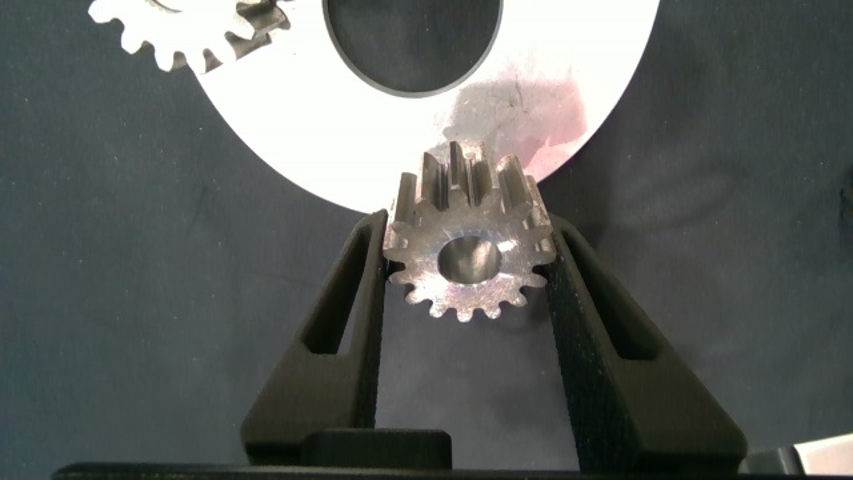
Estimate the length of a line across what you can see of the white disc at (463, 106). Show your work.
Physical size ≈ 13.0 cm
Endpoints: (216, 106), (613, 106)
Size in the image = 613 − 216 = 397 px
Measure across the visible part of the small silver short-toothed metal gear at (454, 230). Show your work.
Physical size ≈ 4.1 cm
Endpoints: (392, 213), (554, 258)
Size in the image = √((554 − 392)² + (258 − 213)²) = 168 px
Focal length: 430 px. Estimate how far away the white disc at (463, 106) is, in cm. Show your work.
Distance = focal length × physical size ÷ size in the image = 430 × 13.0 ÷ 397 = 14.1 cm
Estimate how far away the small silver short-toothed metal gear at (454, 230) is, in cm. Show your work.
Distance = focal length × physical size ÷ size in the image = 430 × 4.1 ÷ 168 = 10.5 cm
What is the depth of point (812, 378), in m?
0.220
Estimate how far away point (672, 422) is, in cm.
6.6
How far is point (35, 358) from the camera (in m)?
0.213
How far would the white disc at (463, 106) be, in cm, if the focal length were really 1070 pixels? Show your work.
Distance = focal length × physical size ÷ size in the image = 1070 × 13.0 ÷ 397 = 35.0 cm
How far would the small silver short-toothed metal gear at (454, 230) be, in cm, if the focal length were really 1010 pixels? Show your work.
Distance = focal length × physical size ÷ size in the image = 1010 × 4.1 ÷ 168 = 24.6 cm
